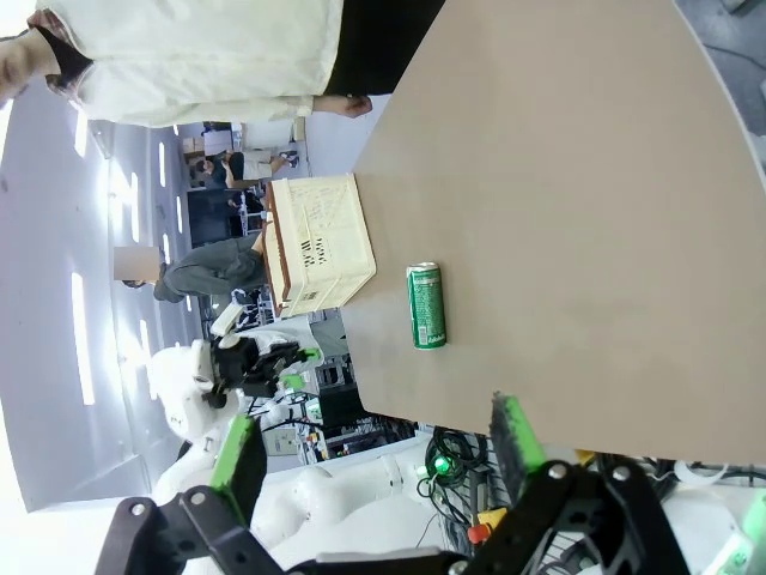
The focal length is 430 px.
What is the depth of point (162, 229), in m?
5.05
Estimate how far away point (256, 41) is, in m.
0.70
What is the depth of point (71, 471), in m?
2.07
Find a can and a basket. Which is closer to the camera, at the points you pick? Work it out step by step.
Can: pixel (424, 276), depth ≈ 66.8 cm
Basket: pixel (320, 262), depth ≈ 91.5 cm
Comparison: 66.8 < 91.5
Closer to the camera: can
